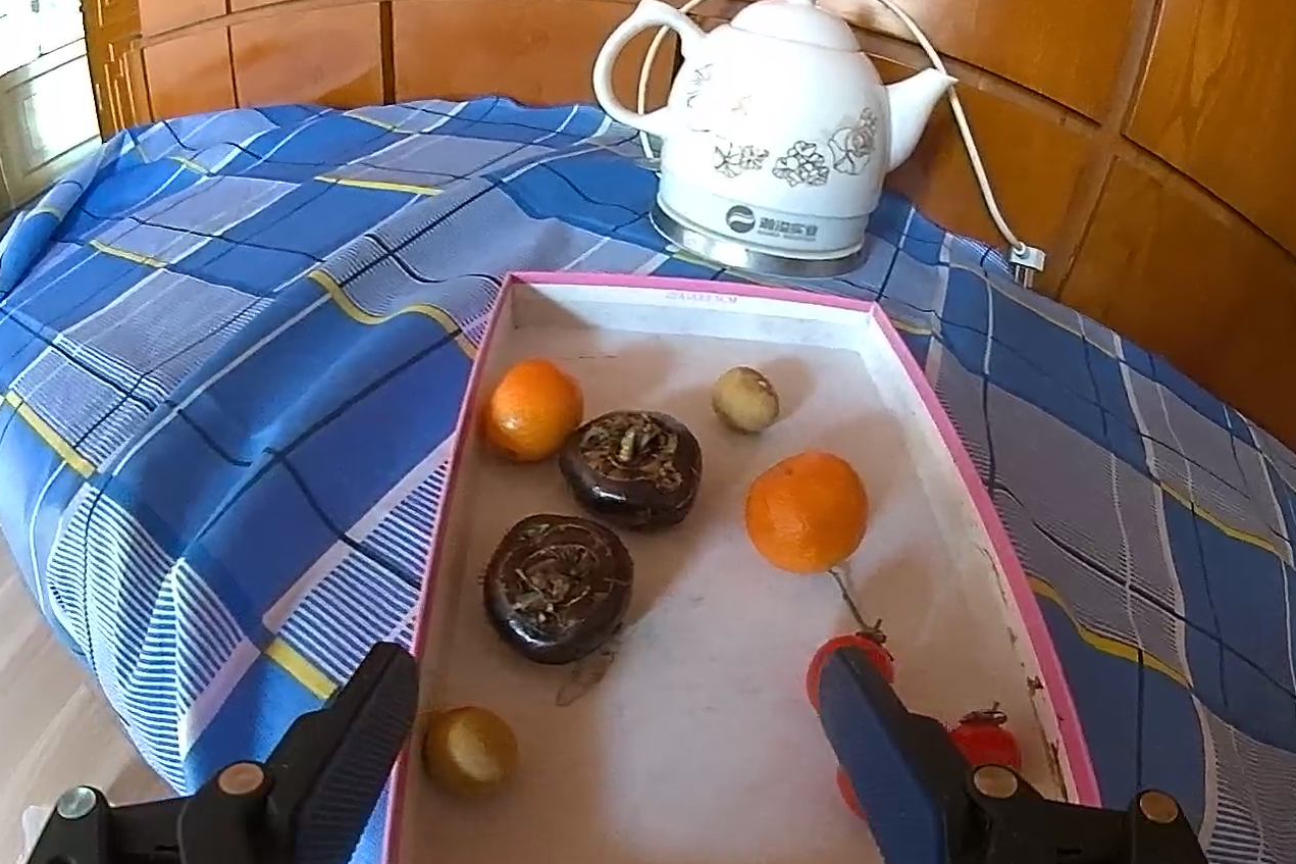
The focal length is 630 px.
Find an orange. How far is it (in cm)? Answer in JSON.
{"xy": [805, 508], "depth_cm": 18.5}
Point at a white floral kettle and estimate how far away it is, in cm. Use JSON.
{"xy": [782, 131], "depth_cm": 30.3}
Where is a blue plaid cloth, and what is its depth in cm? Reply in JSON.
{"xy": [210, 361], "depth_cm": 24.4}
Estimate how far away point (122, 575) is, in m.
0.174
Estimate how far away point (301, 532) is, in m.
0.195
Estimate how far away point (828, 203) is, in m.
0.332
